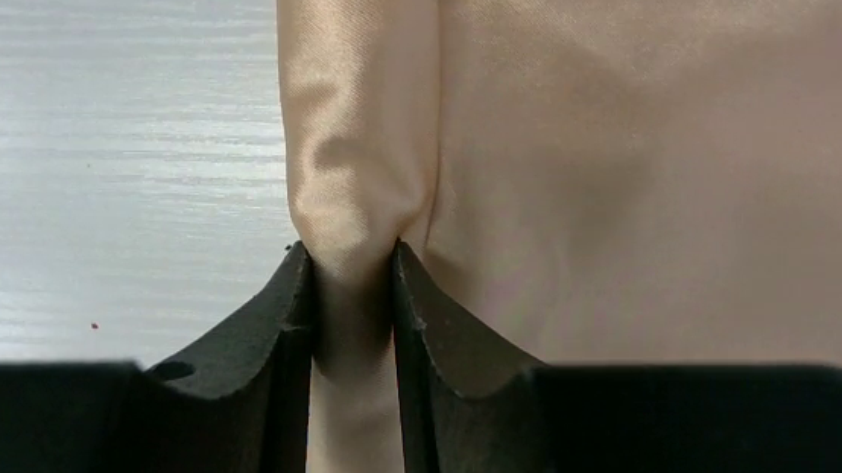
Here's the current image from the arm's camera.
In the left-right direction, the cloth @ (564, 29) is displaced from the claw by 1.9 in to the right.
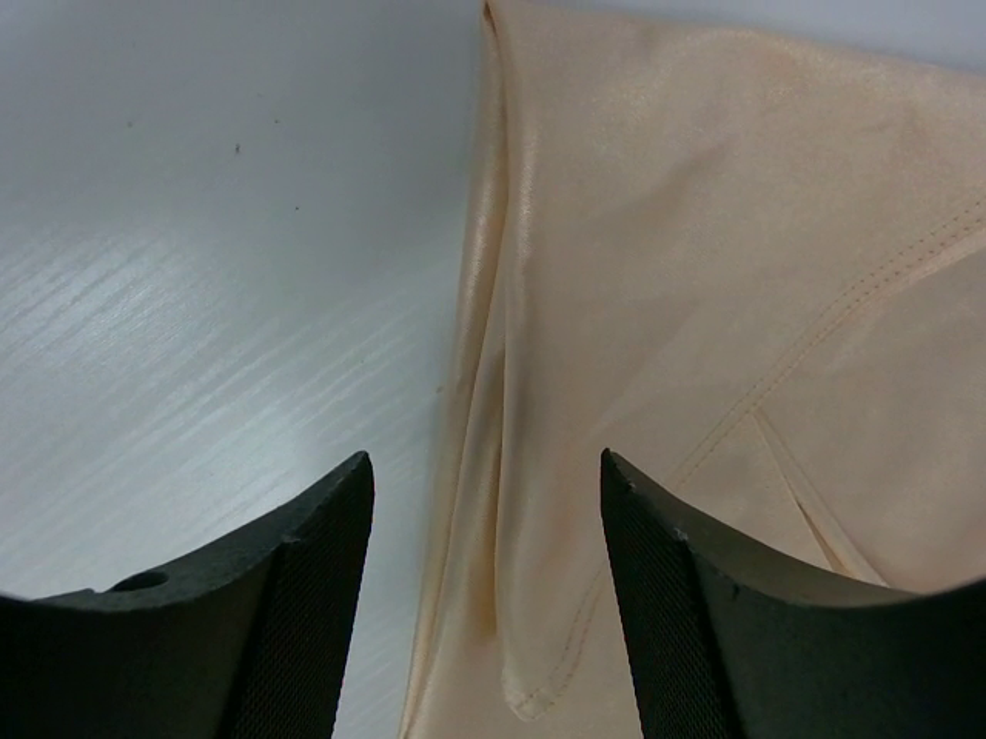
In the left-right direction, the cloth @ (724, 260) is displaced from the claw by 3.0 in to the right.
